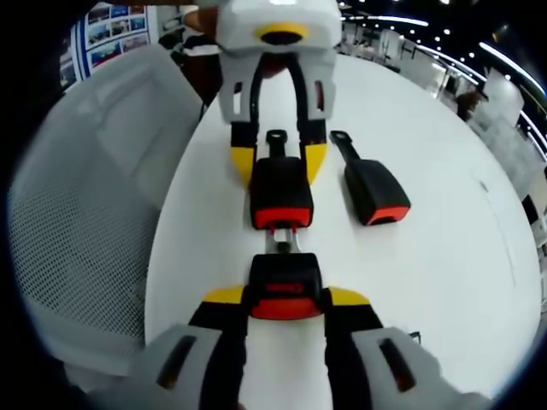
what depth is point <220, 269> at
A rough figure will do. Roughly 14 cm
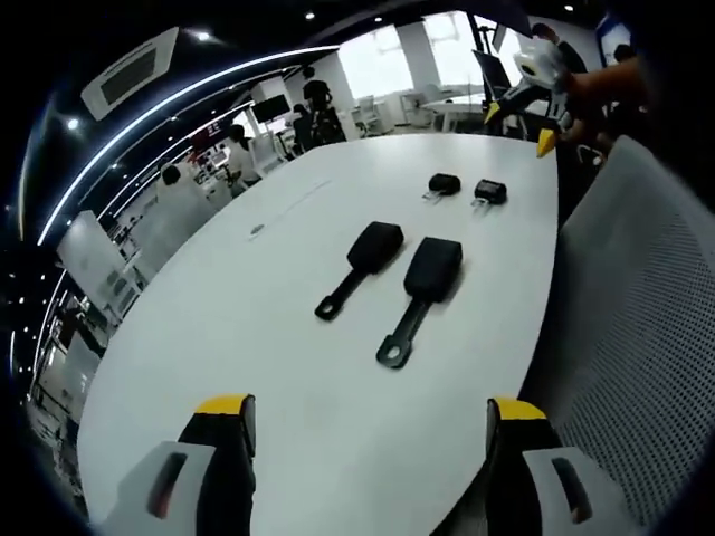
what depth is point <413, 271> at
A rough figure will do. Roughly 25 cm
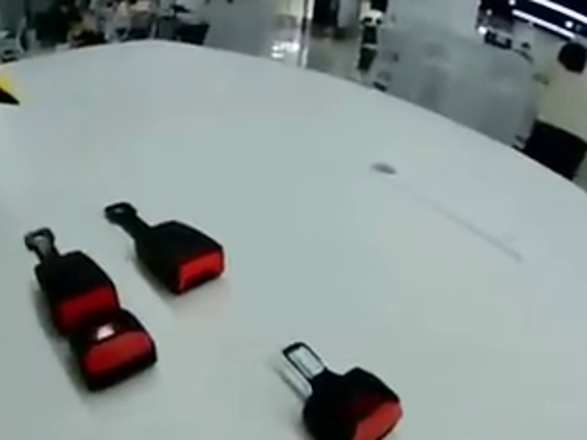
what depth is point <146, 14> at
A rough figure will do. Roughly 489 cm
